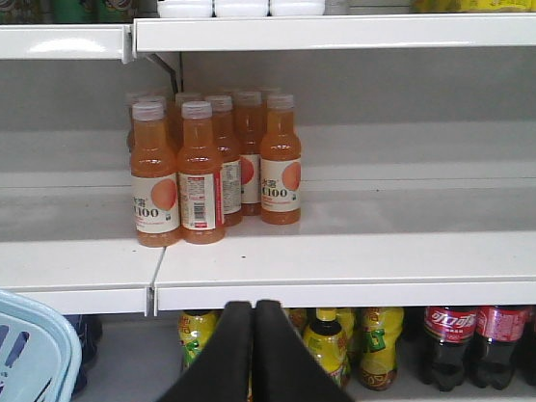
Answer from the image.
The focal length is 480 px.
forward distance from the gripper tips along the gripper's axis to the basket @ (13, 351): 8.9 inches.
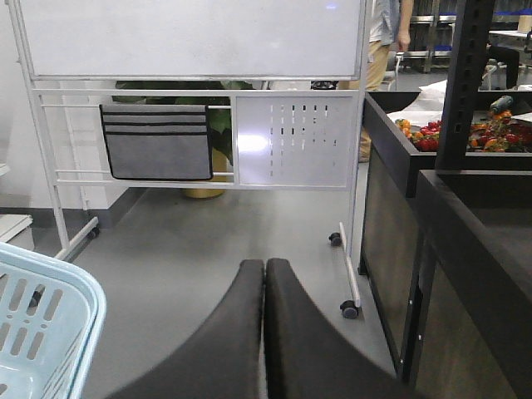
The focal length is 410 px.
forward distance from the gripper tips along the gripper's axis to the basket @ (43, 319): 9.0 inches.
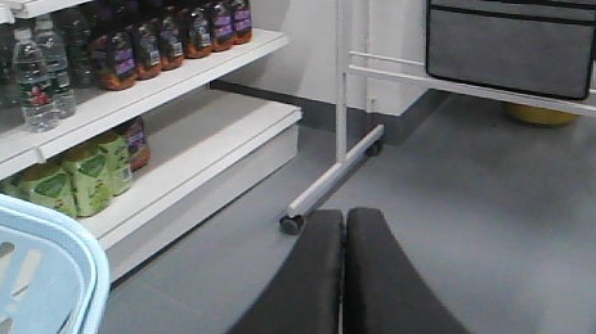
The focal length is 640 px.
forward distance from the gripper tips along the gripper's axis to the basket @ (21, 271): 9.3 inches.
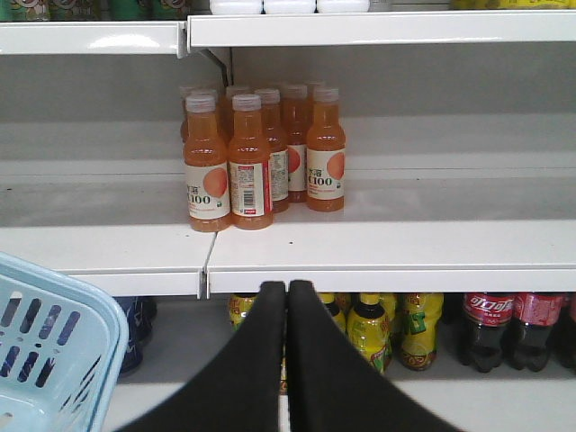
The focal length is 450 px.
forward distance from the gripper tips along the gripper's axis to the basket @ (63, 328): 9.1 inches.
